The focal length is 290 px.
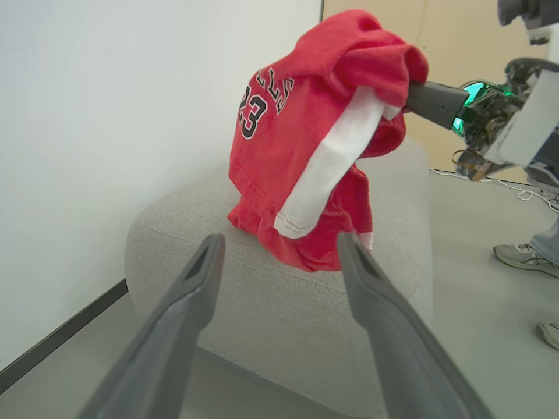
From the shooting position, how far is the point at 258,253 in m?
0.425

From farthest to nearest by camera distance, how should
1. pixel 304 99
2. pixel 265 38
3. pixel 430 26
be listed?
pixel 430 26 > pixel 265 38 > pixel 304 99

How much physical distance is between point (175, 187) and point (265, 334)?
0.576 metres

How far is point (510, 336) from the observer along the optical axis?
698 millimetres

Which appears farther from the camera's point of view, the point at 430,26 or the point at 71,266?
the point at 430,26

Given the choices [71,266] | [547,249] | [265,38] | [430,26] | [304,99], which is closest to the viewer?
[304,99]

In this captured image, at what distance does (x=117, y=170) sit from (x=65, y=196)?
4.88 inches

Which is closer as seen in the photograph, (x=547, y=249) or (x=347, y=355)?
(x=347, y=355)

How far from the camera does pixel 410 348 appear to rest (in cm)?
6.1

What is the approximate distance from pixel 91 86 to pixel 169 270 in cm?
39.9

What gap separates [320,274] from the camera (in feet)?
1.295

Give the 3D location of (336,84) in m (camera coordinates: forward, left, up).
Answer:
(0.156, -0.032, 0.070)

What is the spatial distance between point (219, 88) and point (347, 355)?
847 mm

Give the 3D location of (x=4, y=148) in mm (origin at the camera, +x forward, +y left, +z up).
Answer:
(450, 448, 100)

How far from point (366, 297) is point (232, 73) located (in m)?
1.026

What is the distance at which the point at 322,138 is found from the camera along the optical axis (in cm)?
16.3

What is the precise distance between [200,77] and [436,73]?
4.392 ft

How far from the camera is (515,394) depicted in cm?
56.7

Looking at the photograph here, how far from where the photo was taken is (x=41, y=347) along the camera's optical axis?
0.588 meters

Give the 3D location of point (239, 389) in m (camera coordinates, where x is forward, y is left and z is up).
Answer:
(0.564, 0.077, -0.353)

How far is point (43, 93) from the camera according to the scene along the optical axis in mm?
479

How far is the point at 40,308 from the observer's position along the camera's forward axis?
573 millimetres

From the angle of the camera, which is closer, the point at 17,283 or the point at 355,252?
the point at 355,252
